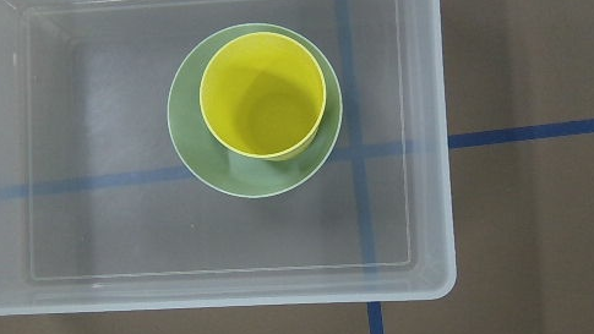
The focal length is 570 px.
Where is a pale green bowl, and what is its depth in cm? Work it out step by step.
Position in the image: (256, 176)
Edges: (168, 110), (342, 110)
Apparent span = 342 - 168 = 174 px
Actual span ≈ 11.8 cm
Distance = focal length · actual span / apparent span = 570 · 11.8 / 174 = 38.7 cm
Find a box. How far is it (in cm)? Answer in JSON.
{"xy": [440, 164], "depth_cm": 32.5}
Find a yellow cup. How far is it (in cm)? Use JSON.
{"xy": [263, 94], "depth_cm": 41.6}
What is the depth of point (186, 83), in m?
0.389
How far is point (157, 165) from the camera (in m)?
0.431
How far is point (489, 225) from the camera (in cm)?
41.6
